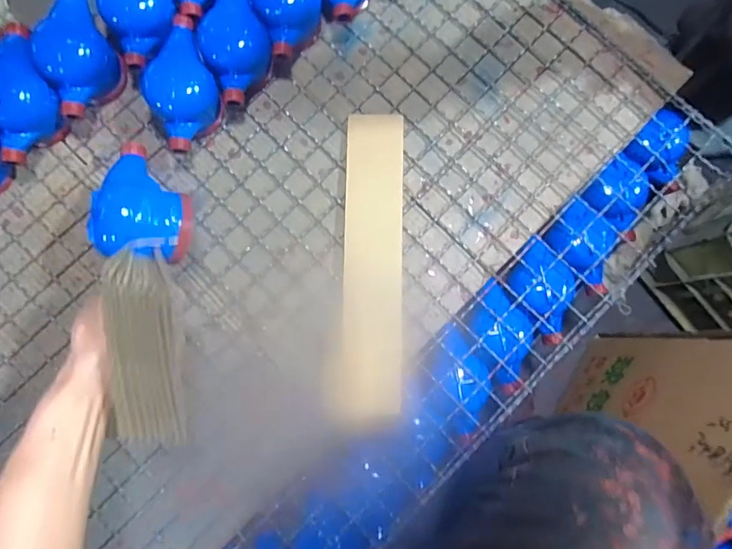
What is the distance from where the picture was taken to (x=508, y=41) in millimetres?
601

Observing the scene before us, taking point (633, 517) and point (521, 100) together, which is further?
point (521, 100)

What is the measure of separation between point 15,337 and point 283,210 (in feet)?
1.174

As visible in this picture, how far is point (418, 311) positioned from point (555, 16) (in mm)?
419

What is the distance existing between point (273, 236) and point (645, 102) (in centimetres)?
49.7

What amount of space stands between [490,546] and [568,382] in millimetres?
459

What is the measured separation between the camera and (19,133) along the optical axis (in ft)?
1.778

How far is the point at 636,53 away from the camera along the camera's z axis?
58.9 cm

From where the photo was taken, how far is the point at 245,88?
0.559 meters

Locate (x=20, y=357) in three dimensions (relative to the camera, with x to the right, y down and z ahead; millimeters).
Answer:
(-419, 101, 575)

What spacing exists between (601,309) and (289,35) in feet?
1.632

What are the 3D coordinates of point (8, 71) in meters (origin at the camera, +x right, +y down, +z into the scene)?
(-0.391, -0.223, 0.517)

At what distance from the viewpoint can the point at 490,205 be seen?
586mm

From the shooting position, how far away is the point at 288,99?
2.002ft

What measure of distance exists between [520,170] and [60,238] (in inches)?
22.99

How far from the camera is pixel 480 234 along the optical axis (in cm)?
58.3

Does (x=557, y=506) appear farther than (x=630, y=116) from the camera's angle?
No

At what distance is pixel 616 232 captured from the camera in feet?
1.886

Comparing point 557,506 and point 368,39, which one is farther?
point 368,39

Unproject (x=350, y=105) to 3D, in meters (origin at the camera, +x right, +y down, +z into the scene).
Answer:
(-0.019, -0.220, 0.606)

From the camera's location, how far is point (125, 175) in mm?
467
